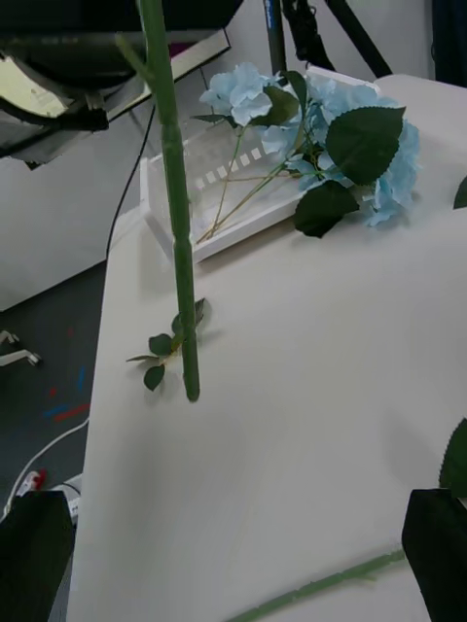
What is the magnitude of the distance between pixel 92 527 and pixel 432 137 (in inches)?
27.38

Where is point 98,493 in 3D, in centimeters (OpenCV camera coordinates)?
(-13.4, 18.7, 39.2)

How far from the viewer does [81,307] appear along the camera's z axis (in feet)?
7.541

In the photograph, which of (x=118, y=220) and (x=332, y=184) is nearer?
(x=332, y=184)

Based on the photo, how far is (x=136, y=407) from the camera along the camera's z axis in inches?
17.91

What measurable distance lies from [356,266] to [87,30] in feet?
1.279

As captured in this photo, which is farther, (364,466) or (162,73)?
(364,466)

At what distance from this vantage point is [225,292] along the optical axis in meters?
0.538

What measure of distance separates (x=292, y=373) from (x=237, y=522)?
5.84 inches

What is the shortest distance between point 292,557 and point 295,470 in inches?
2.53

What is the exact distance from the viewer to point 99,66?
7.18 inches

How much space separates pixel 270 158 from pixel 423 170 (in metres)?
0.304

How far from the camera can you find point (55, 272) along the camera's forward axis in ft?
8.469

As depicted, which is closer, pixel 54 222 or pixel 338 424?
pixel 338 424

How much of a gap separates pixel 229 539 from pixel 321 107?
0.502 meters

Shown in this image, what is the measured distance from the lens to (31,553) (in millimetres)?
82

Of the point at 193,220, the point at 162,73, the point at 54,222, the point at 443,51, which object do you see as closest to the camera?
the point at 162,73

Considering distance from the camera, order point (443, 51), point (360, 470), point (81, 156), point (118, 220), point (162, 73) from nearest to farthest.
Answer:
point (162, 73)
point (360, 470)
point (118, 220)
point (443, 51)
point (81, 156)

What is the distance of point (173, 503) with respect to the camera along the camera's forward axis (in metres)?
0.349

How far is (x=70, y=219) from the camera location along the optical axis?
7.689ft

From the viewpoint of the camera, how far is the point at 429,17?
76.45 inches

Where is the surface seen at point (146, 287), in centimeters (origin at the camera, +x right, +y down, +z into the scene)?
(-13.7, -4.2, 64.2)

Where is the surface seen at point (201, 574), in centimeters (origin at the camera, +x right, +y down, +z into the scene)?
(-2.1, 20.6, 29.6)
